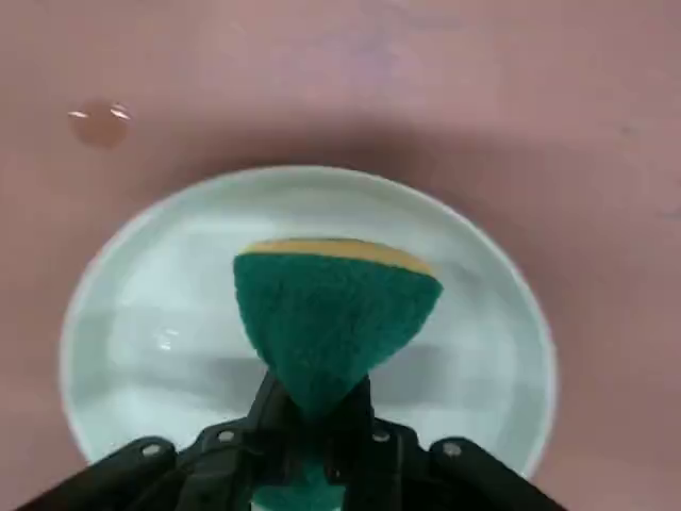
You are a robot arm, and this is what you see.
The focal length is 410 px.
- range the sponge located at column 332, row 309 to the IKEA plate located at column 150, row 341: 86 millimetres
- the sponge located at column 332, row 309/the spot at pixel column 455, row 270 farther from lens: the spot at pixel column 455, row 270
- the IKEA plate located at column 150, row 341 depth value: 164 millimetres
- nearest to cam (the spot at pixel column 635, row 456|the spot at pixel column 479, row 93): the spot at pixel column 479, row 93
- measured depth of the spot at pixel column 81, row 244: 155 millimetres
